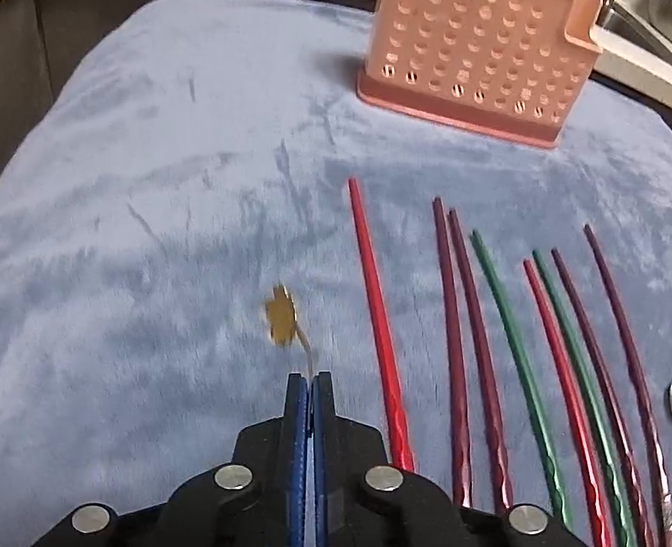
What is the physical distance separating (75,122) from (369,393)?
0.271 m

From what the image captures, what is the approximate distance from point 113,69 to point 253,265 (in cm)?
23.9

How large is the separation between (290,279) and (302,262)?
1.4 cm

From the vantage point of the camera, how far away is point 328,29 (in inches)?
17.05

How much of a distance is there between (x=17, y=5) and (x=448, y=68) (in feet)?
1.785

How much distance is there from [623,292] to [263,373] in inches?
9.65

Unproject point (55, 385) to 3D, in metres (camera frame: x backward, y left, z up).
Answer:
(-0.169, 0.120, -0.049)

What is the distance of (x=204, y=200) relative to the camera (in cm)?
25.3

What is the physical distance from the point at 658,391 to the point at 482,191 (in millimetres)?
182

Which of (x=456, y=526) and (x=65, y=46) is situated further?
(x=65, y=46)

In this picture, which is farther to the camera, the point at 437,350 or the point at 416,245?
the point at 416,245

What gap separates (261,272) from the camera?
0.231 meters

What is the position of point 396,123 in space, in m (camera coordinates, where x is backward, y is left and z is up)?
(-0.341, -0.047, 0.115)

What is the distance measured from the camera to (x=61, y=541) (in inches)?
2.17

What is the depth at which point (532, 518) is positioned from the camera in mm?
66

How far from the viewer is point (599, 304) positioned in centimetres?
26.5

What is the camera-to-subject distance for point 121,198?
24.4cm

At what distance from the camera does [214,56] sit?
36.0 cm

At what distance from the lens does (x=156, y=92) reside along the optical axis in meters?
0.313

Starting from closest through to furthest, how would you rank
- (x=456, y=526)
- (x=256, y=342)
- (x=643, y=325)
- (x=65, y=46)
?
(x=456, y=526) < (x=256, y=342) < (x=643, y=325) < (x=65, y=46)

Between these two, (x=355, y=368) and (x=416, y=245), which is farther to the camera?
(x=416, y=245)

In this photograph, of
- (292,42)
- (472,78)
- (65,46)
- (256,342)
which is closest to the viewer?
(256,342)

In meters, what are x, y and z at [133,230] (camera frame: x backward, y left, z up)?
(-0.230, 0.108, 0.023)
